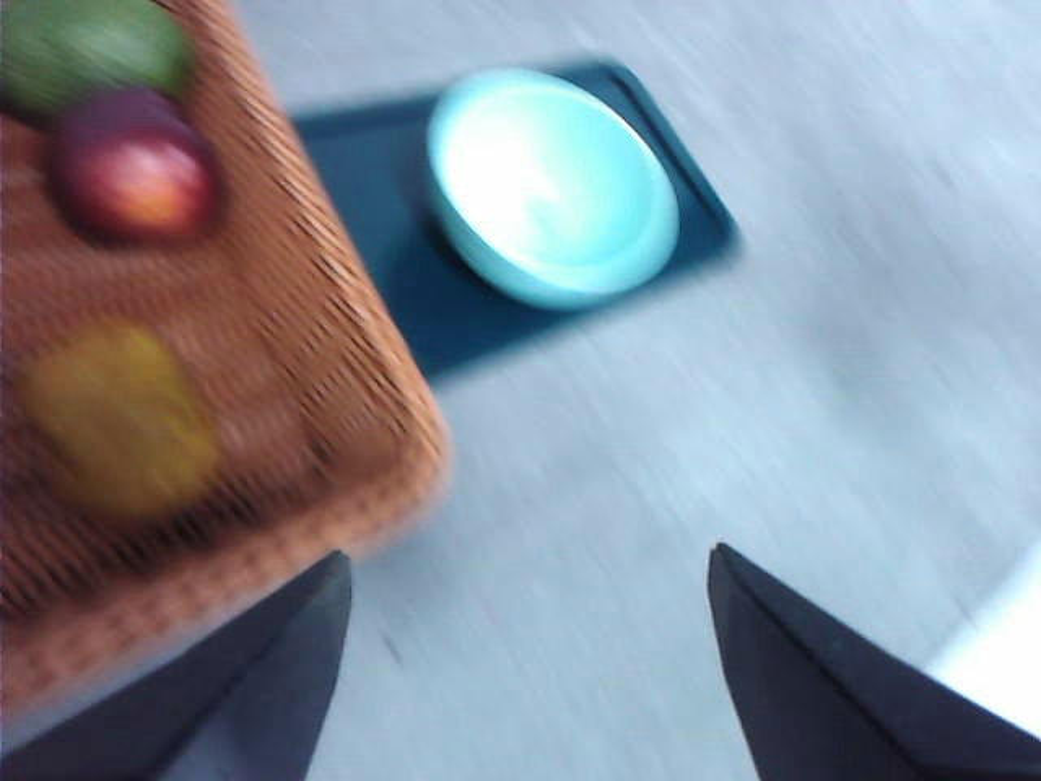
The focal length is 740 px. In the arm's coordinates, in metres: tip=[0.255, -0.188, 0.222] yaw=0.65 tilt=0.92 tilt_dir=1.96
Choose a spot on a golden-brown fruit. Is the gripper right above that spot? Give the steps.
Golden-brown fruit: at (113, 420)
Where the gripper would land: (374, 712)
Gap right in the picture ≈ -0.102 m
Gap up in the picture ≈ 0.077 m
Picture right, in the arm's axes = (cos(yaw), sin(yaw)) = (cos(0.65), sin(0.65)) = (0.796, 0.605)
Picture up, in the arm's axes = (-sin(yaw), cos(yaw)) = (-0.605, 0.796)
Move = gap right * picture right + gap up * picture up = -0.102 * (0.796, 0.605) + 0.077 * (-0.605, 0.796) = (-0.128, 0.000) m
Goal = tip + move = (0.255, -0.188) + (-0.128, 0.000) = (0.127, -0.188) m
Distance to move = sqrt((-0.128)^2 + 0.000^2) = 0.128 m
Lined up (within 0.02 m)? 0.128 >= 0.02, so no
